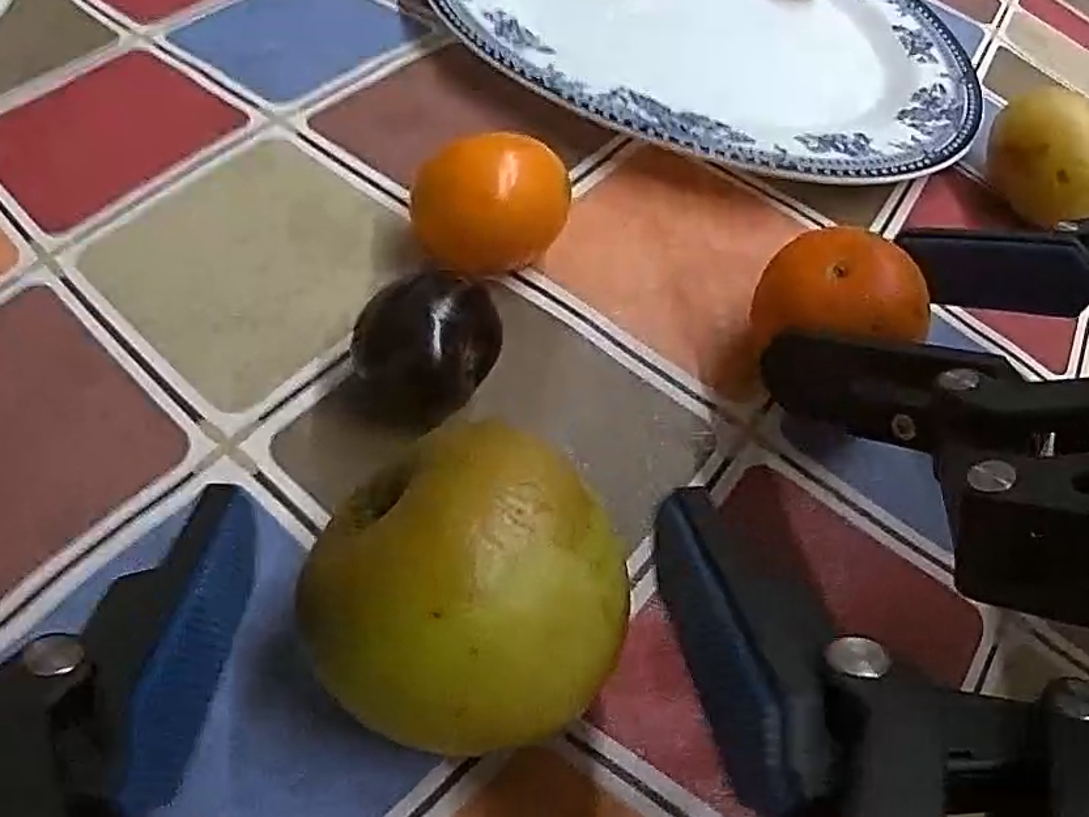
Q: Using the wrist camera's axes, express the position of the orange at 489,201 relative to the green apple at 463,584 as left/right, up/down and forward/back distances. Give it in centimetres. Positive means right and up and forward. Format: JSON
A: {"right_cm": 0.6, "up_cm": 5.5, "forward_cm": 7.7}
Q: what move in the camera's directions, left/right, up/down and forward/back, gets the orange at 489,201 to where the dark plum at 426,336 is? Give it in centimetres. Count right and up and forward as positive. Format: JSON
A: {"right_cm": -1.3, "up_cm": -2.7, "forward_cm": -2.4}
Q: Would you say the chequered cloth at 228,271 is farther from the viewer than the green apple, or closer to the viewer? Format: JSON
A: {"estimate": "farther"}
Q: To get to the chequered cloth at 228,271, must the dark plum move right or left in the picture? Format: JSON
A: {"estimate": "left"}
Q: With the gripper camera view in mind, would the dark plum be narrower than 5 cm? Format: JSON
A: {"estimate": true}
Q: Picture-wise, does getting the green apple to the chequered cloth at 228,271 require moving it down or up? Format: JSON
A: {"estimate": "up"}
